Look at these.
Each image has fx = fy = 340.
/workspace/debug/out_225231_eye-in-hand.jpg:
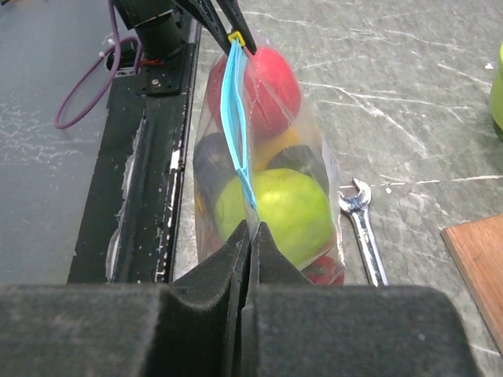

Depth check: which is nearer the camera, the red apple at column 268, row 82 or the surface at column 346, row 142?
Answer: the red apple at column 268, row 82
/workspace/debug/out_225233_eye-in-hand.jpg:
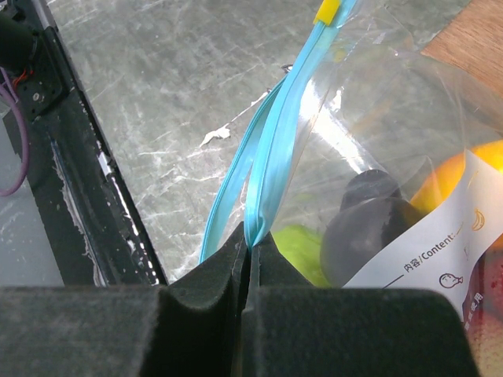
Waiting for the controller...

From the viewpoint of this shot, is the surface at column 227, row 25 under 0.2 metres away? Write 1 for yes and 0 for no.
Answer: 0
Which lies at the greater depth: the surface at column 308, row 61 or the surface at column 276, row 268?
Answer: the surface at column 308, row 61
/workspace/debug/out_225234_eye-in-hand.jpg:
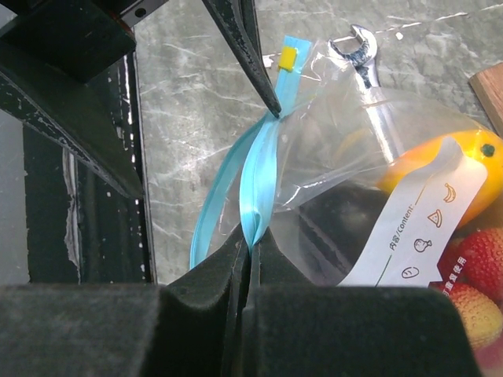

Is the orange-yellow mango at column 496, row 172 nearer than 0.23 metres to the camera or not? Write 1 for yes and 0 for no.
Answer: 1
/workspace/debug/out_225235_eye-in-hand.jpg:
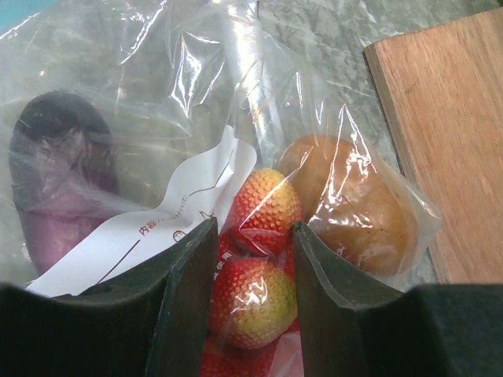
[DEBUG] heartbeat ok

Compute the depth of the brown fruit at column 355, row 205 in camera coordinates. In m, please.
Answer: about 0.177 metres
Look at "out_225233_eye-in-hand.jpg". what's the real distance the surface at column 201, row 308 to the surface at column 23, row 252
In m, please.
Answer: about 0.486 metres
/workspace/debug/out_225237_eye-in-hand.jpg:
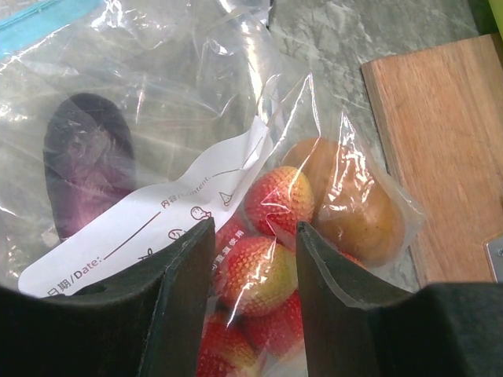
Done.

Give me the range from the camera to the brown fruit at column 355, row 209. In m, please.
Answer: about 0.179 metres
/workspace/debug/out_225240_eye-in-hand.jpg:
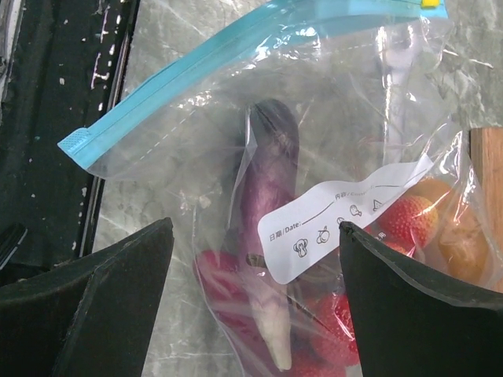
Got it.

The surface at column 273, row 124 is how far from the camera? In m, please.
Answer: about 0.228 metres
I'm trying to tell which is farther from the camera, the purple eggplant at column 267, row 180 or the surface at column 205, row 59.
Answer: the purple eggplant at column 267, row 180
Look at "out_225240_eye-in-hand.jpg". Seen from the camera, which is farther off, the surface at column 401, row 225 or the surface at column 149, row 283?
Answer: the surface at column 401, row 225
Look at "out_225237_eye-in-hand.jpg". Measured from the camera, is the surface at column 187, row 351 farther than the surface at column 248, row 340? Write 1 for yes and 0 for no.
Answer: 0
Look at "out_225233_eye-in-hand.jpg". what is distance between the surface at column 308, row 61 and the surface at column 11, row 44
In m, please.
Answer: about 0.442 metres
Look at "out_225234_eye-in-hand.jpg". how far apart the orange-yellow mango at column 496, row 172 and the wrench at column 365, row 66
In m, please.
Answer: about 0.171 metres
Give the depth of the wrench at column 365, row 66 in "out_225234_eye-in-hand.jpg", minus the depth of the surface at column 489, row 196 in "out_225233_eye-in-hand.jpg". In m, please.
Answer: 0.129 metres
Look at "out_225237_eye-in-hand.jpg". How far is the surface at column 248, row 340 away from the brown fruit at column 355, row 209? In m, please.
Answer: about 0.085 metres
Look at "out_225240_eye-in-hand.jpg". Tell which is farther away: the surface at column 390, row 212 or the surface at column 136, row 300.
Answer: the surface at column 390, row 212
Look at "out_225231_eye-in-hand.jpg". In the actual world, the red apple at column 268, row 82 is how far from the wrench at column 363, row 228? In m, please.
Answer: about 0.211 metres
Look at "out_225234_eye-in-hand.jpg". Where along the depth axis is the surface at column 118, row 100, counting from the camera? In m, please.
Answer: about 0.344 metres
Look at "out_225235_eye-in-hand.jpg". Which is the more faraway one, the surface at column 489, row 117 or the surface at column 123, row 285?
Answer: the surface at column 489, row 117
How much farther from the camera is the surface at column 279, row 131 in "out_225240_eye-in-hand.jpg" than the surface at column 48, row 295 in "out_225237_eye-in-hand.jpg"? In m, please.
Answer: 0.105 metres
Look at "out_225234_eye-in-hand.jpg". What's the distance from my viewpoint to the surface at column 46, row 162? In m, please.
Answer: about 0.342 metres
